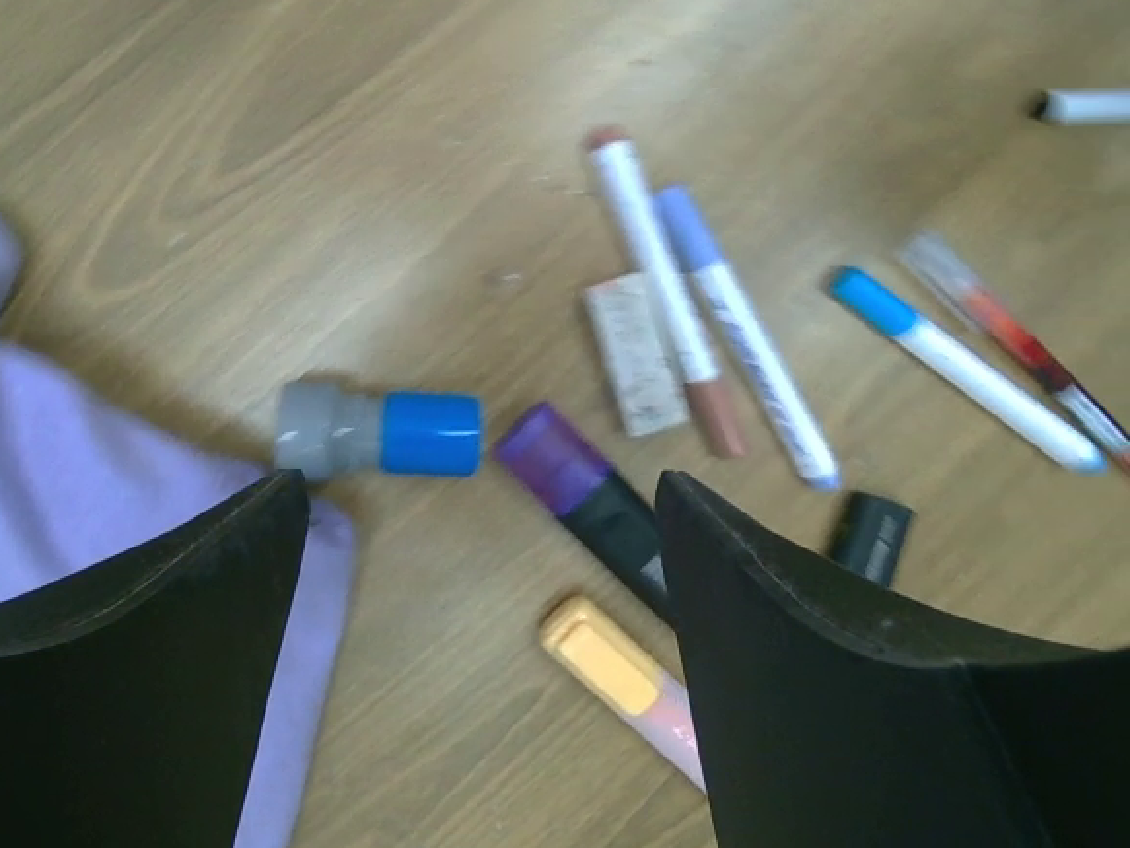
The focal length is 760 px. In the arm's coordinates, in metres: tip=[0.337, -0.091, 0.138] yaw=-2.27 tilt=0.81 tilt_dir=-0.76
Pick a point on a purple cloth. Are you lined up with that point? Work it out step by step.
Purple cloth: at (22, 481)
Going straight down, the gripper lands at: (476, 430)
Offset right in the image ≈ -0.132 m
Offset up in the image ≈ -0.011 m
Image right, in the arm's axes = (cos(yaw), sin(yaw)) = (cos(-2.27), sin(-2.27)) = (-0.644, -0.765)
Image up, in the arm's axes = (-sin(yaw), cos(yaw)) = (0.765, -0.644)
Move = offset right * image right + offset up * image up = -0.132 * (-0.644, -0.765) + (-0.011) * (0.765, -0.644) = (0.077, 0.108) m
New position = tip + move = (0.337, -0.091) + (0.077, 0.108) = (0.414, 0.017) m
Length of the move = sqrt(0.077^2 + 0.108^2) = 0.133 m
Lined up (within 0.02 m)? 0.133 >= 0.02, so no
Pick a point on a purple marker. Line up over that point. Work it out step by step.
Purple marker: at (549, 456)
Going straight down, the gripper lands at: (476, 430)
Offset right in the image ≈ 0.025 m
Offset up in the image ≈ -0.011 m
Image right, in the arm's axes = (cos(yaw), sin(yaw)) = (cos(-2.27), sin(-2.27)) = (-0.644, -0.765)
Image up, in the arm's axes = (-sin(yaw), cos(yaw)) = (0.765, -0.644)
Move = offset right * image right + offset up * image up = 0.025 * (-0.644, -0.765) + (-0.011) * (0.765, -0.644) = (-0.025, -0.012) m
New position = tip + move = (0.337, -0.091) + (-0.025, -0.012) = (0.312, -0.103) m
Length of the move = sqrt((-0.025)^2 + (-0.012)^2) = 0.028 m
Already lined up (within 0.02 m)? 0.028 >= 0.02, so no
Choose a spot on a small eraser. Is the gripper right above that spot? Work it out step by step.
Small eraser: at (644, 382)
Going straight down, the gripper lands at: (476, 430)
Offset right in the image ≈ 0.058 m
Offset up in the image ≈ 0.013 m
Image right, in the arm's axes = (cos(yaw), sin(yaw)) = (cos(-2.27), sin(-2.27)) = (-0.644, -0.765)
Image up, in the arm's axes = (-sin(yaw), cos(yaw)) = (0.765, -0.644)
Move = offset right * image right + offset up * image up = 0.058 * (-0.644, -0.765) + 0.013 * (0.765, -0.644) = (-0.027, -0.053) m
New position = tip + move = (0.337, -0.091) + (-0.027, -0.053) = (0.310, -0.144) m
Length of the move = sqrt((-0.027)^2 + (-0.053)^2) = 0.059 m
Lined up (within 0.02 m)? 0.059 >= 0.02, so no
